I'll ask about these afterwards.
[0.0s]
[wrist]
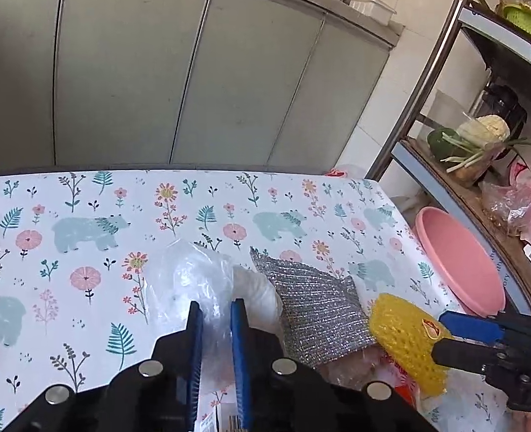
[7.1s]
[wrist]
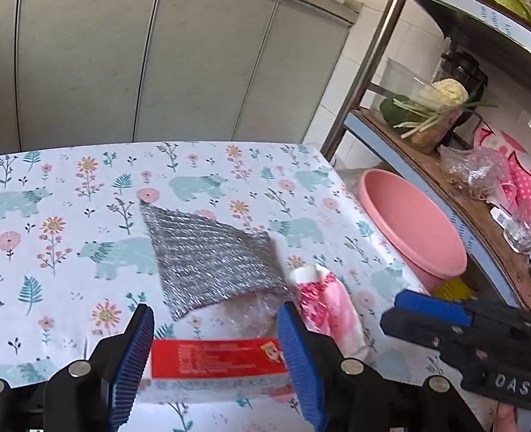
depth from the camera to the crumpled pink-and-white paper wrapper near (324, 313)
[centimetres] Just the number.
21
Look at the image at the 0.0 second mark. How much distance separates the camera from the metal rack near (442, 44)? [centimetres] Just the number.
54
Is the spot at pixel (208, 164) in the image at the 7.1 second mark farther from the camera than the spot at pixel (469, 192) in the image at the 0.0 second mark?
no
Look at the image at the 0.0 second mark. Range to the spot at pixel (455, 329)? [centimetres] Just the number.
20
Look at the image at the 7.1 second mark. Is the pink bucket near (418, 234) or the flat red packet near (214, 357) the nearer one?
flat red packet
